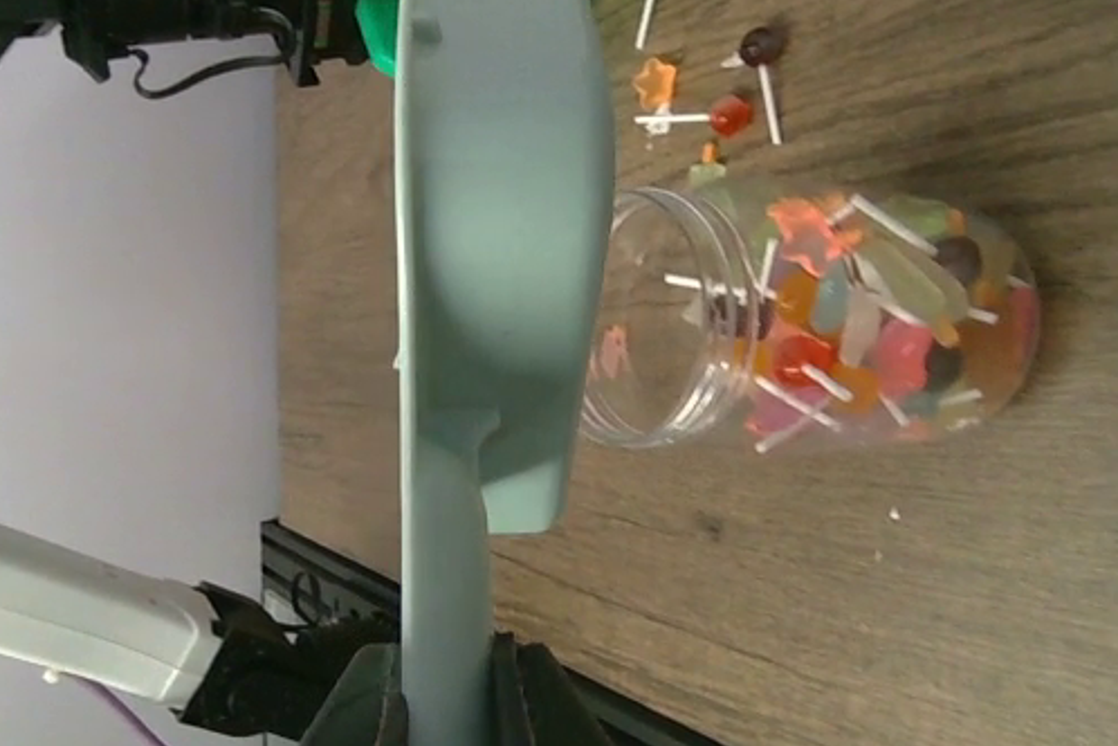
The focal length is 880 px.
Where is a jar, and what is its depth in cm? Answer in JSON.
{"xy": [780, 315], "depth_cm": 20.7}
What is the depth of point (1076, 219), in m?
0.236
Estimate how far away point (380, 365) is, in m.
0.620
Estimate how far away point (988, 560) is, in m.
0.259
